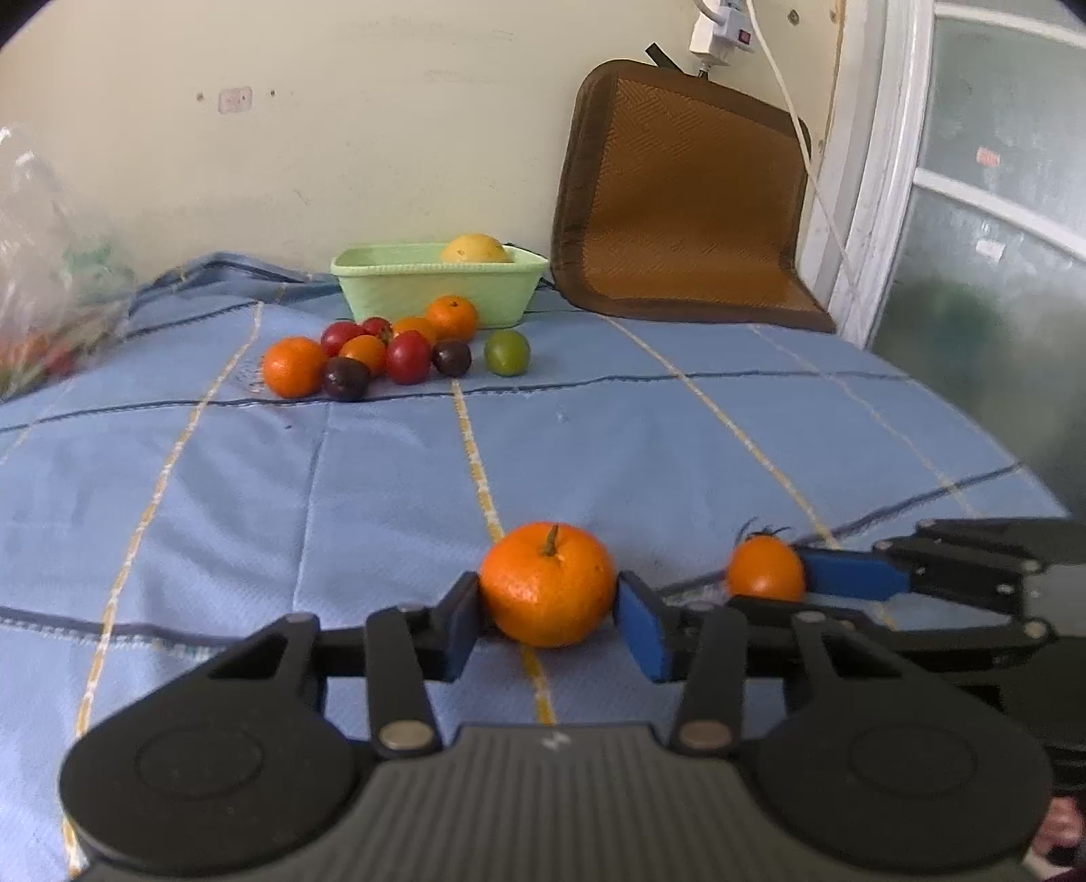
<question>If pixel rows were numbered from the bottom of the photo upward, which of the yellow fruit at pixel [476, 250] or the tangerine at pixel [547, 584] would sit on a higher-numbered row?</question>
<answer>the yellow fruit</answer>
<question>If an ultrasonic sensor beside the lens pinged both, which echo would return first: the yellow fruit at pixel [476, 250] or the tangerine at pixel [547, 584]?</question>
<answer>the tangerine</answer>
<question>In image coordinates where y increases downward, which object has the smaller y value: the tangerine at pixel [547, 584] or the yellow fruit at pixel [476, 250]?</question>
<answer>the yellow fruit</answer>
